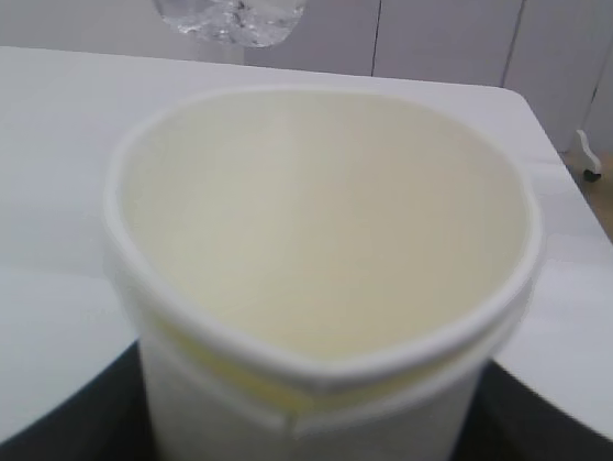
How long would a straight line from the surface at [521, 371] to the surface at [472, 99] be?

~0.34 m.

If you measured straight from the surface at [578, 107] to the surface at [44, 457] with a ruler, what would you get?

~2.07 m.

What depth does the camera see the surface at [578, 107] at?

~1.86 m.

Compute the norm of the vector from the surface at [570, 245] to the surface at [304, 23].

~1.46 m.

